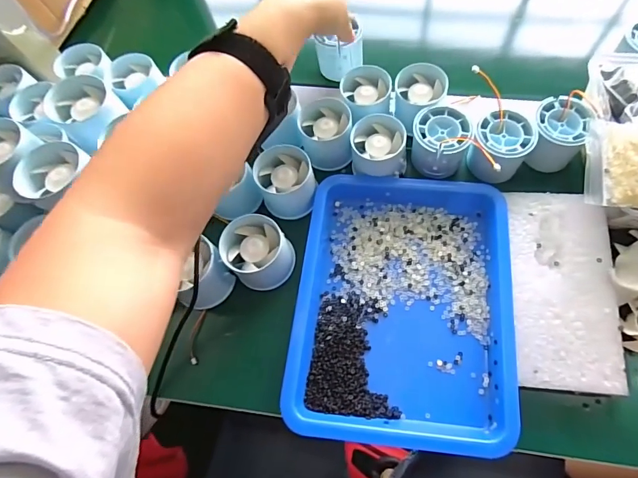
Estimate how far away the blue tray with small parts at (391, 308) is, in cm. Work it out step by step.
Endpoints: (405, 179), (405, 449)
True size ≈ 23.1 cm
Apparent size = 449 − 179 = 270 px
Focal length ≈ 390 px
Depth = focal length × true size ÷ apparent size = 390 × 23.1 ÷ 270 = 33.4 cm
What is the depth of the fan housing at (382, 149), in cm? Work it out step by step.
Endpoints: (379, 113), (379, 177)
True size ≈ 6.2 cm
Apparent size = 177 − 113 = 64 px
Depth = focal length × true size ÷ apparent size = 390 × 6.2 ÷ 64 = 37.8 cm
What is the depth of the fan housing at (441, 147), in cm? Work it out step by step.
Endpoints: (441, 105), (441, 179)
True size ≈ 7.2 cm
Apparent size = 179 − 105 = 74 px
Depth = focal length × true size ÷ apparent size = 390 × 7.2 ÷ 74 = 37.9 cm
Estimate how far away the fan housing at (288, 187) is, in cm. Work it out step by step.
Endpoints: (284, 145), (284, 220)
True size ≈ 7.1 cm
Apparent size = 220 − 145 = 75 px
Depth = focal length × true size ÷ apparent size = 390 × 7.1 ÷ 75 = 36.9 cm
